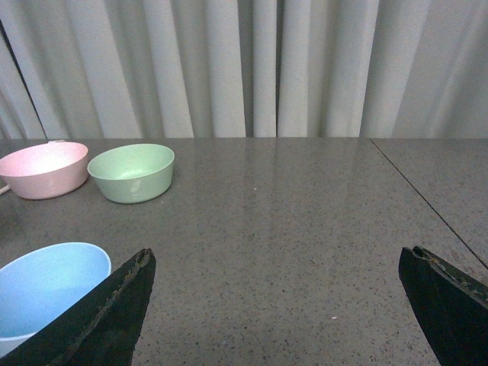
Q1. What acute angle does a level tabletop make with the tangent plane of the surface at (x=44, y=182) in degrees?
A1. 76°

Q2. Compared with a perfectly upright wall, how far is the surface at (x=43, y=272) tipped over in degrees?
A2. 7°

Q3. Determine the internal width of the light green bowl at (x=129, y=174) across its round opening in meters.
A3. 0.12 m

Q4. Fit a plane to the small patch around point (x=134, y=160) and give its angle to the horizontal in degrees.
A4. 70°

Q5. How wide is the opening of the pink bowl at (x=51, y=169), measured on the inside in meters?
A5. 0.11 m

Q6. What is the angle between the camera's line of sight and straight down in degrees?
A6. 61°

